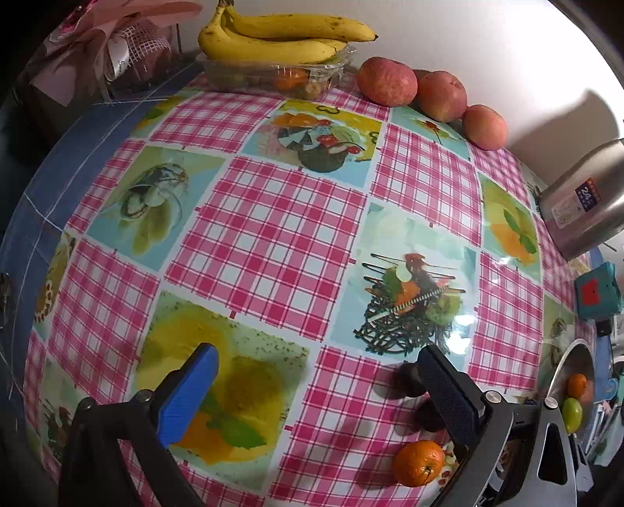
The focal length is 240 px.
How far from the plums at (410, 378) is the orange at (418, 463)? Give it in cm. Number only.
6

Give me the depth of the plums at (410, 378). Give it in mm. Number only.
134

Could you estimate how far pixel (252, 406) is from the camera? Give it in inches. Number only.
5

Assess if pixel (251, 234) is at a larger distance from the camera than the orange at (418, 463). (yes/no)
yes

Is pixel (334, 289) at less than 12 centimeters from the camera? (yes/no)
no

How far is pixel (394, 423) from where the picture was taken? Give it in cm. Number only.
14

